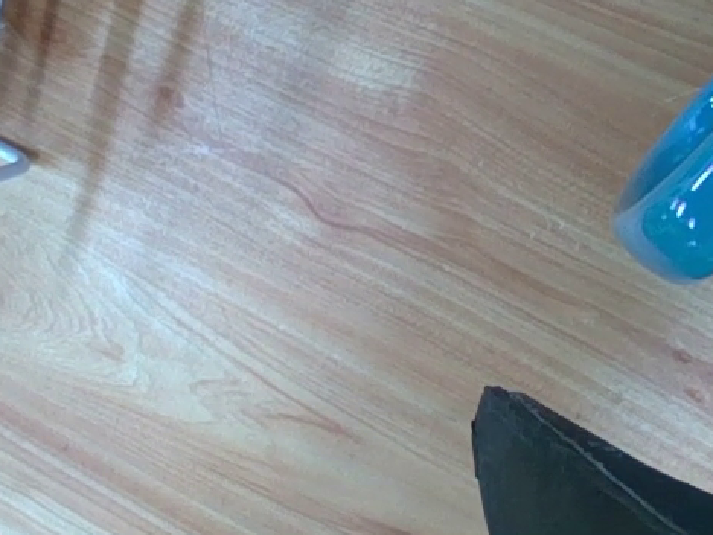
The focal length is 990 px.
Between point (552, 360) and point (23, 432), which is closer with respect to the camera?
point (552, 360)

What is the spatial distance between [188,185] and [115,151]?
27mm

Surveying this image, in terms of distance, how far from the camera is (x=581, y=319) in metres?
0.286

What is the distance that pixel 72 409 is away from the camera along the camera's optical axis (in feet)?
1.119

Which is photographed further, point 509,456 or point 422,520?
point 422,520

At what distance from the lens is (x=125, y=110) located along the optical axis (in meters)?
0.306

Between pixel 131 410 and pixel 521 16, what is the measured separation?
0.179 m

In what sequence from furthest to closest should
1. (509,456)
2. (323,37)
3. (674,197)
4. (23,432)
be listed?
(23,432) > (323,37) > (674,197) > (509,456)

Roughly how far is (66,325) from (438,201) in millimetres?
137

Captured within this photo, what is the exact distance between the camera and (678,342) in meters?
0.281

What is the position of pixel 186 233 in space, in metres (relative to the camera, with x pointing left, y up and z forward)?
(0.055, 0.011, 0.311)

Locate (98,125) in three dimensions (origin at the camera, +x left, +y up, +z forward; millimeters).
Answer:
(83, 46, 309)

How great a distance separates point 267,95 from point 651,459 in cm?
15.2

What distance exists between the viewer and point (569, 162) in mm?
276

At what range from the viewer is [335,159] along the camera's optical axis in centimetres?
29.2

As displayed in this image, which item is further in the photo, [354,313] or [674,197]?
[354,313]

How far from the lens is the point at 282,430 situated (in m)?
0.321

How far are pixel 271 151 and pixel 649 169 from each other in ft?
0.364

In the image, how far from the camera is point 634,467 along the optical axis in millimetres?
114

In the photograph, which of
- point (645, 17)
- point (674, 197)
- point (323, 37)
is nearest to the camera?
point (674, 197)

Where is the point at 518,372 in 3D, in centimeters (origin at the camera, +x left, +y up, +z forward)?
(-4.6, -3.1, 29.4)

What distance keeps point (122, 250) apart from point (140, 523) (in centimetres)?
10.2

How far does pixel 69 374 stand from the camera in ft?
1.105
